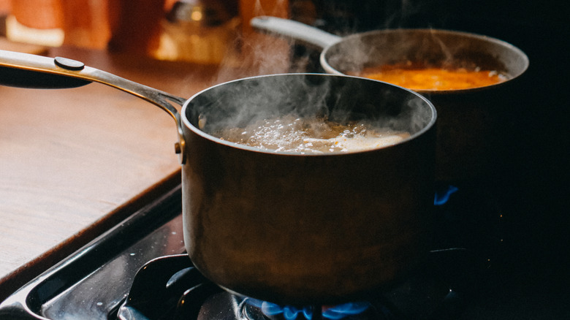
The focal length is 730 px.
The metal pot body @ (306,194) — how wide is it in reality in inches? 7.1 inches
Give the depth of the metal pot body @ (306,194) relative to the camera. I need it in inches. 19.9 inches
